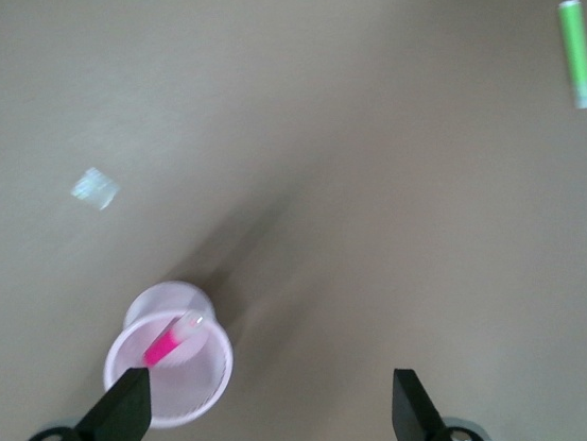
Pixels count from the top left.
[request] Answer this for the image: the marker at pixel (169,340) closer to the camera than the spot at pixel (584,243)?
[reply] yes
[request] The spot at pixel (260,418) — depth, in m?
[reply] 0.442 metres
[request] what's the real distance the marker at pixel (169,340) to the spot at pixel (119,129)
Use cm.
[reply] 18.8 centimetres
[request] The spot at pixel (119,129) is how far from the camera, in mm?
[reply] 361 millimetres
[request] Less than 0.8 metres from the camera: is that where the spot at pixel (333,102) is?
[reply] yes
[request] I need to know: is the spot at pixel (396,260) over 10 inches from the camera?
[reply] yes
